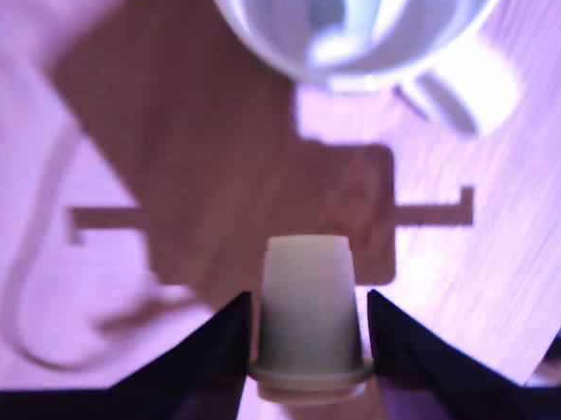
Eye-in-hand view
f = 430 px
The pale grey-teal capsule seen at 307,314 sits 0.109 metres from the camera.
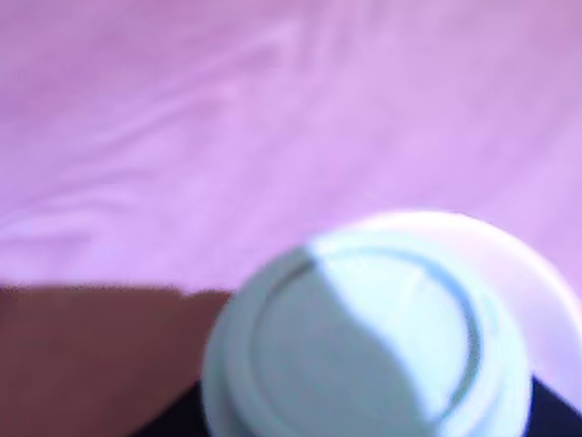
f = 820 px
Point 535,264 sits 0.218 metres from the camera.
